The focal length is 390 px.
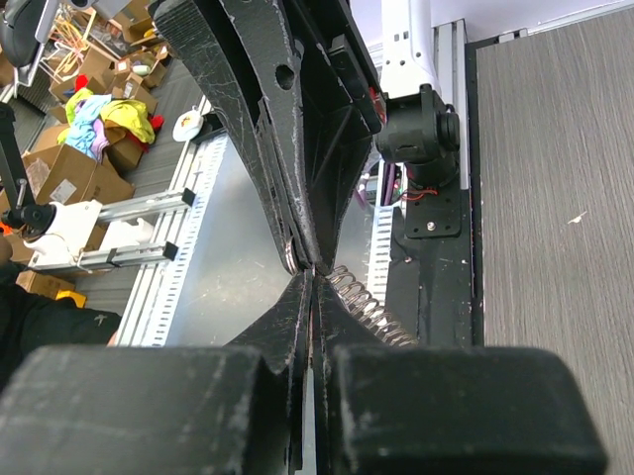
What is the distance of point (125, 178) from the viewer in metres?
2.46

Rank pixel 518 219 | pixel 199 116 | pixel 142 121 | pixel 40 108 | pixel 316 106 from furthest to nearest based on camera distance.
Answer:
pixel 40 108 > pixel 142 121 > pixel 199 116 > pixel 518 219 > pixel 316 106

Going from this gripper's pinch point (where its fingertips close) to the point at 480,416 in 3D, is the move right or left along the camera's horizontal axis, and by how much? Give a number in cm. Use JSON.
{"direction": "right", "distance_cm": 1.6}

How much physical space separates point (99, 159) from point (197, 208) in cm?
184.8

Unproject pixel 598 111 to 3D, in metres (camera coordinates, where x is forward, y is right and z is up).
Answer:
(0.470, 0.344, 0.154)

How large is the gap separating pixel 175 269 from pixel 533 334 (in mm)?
557

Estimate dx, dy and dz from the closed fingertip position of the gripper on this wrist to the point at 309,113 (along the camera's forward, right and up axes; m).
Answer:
(0.026, -0.001, 0.074)

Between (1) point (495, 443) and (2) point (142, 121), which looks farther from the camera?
(2) point (142, 121)

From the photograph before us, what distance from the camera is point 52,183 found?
6.284 ft

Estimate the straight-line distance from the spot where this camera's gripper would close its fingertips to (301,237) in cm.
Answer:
2.1

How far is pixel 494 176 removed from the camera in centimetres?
49.4

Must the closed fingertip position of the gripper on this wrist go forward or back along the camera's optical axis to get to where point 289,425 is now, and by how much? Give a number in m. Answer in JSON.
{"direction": "back", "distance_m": 0.090}

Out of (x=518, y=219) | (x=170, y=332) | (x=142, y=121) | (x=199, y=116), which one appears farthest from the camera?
(x=142, y=121)

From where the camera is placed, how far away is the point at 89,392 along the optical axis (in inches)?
1.26

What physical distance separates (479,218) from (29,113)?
12.525 feet

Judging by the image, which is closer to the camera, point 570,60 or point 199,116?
point 570,60

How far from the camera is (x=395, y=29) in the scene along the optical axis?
0.42 m

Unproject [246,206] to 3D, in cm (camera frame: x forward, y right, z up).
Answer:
(67.5, -12.6, 5.3)

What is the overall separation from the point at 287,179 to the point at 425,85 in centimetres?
31.2

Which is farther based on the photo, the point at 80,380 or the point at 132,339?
the point at 132,339

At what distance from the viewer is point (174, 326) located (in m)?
0.63

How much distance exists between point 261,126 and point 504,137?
17.94 inches

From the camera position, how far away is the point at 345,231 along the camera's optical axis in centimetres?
55.9

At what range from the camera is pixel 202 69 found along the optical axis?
15.5cm

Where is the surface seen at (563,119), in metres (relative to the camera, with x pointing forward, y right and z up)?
(0.487, 0.310, 0.149)

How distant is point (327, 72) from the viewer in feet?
0.55

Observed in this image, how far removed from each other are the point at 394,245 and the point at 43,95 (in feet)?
12.31
